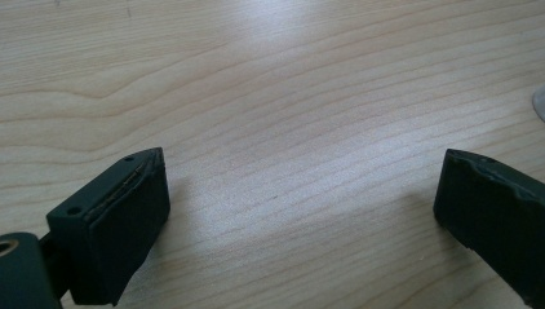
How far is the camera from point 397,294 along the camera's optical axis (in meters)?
0.09

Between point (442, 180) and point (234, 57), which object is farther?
point (234, 57)

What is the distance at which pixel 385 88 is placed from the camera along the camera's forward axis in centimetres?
11.7

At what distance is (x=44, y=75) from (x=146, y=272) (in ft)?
0.32

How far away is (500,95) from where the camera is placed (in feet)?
0.38

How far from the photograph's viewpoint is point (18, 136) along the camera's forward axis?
0.354 ft

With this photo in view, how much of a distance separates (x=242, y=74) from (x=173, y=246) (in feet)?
0.24

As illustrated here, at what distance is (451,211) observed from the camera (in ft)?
0.26

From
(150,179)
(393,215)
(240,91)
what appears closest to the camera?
(150,179)

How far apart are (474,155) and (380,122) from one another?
3.9 cm

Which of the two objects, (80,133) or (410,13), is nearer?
(80,133)

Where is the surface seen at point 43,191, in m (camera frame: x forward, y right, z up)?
(0.098, -0.082, -0.013)

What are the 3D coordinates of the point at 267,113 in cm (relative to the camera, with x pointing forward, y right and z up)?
(11.2, -0.2, 1.7)

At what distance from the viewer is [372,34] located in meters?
0.13

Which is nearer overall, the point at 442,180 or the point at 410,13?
the point at 442,180

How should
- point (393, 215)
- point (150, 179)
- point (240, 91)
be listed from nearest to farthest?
point (150, 179)
point (393, 215)
point (240, 91)

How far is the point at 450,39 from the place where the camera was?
0.13 meters

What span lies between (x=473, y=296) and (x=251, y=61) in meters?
0.12

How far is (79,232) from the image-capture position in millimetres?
55

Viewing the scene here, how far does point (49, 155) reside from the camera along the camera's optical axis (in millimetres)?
104

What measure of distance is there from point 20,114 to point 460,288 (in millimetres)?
173

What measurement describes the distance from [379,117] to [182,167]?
0.257 feet

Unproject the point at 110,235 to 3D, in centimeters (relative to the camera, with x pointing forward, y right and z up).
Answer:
(6.0, -3.5, -1.8)
